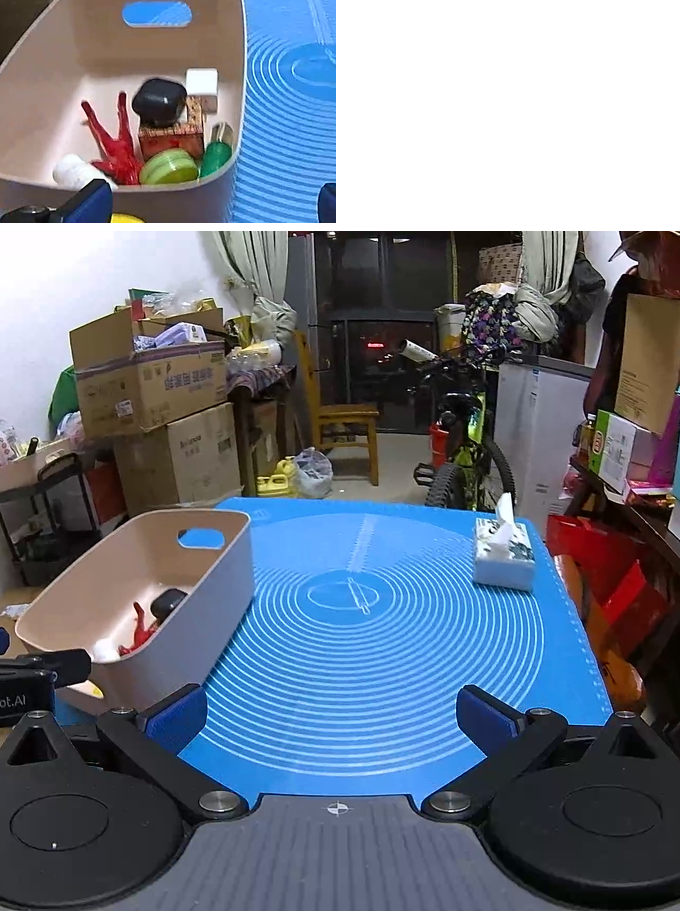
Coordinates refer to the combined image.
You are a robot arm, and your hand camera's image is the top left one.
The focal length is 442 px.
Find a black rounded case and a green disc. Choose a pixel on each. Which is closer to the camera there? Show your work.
Black rounded case: at (161, 102), depth ≈ 38.5 cm
Green disc: at (170, 169), depth ≈ 33.5 cm
Compare the depths: 33.5 < 38.5
Closer: green disc
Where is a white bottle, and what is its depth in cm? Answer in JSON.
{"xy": [72, 171], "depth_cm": 35.4}
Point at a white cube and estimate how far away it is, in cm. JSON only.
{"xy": [202, 83], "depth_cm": 46.1}
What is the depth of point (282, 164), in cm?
40.6
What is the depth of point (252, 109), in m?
0.472
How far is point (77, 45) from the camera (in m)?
0.487
